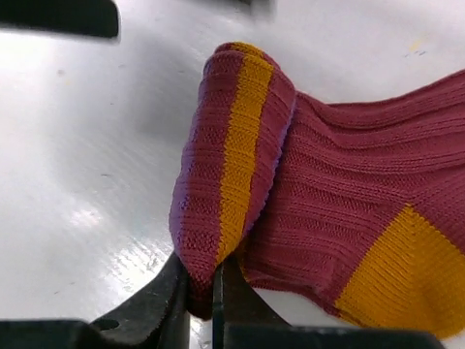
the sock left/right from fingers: right by 6 cm
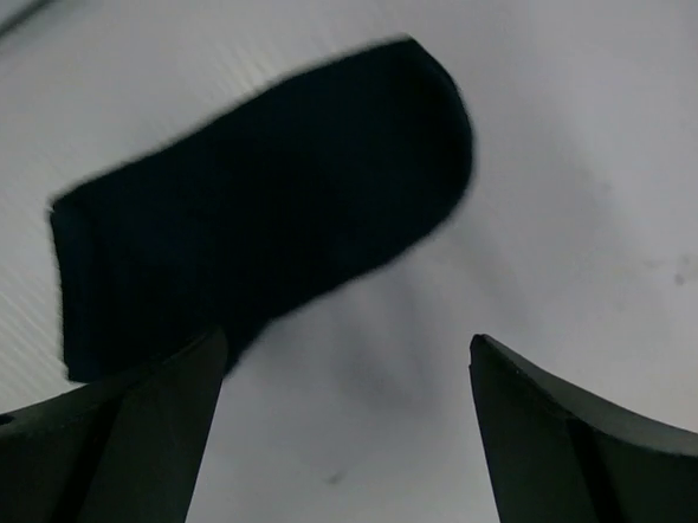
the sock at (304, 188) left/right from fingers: left by 2 cm
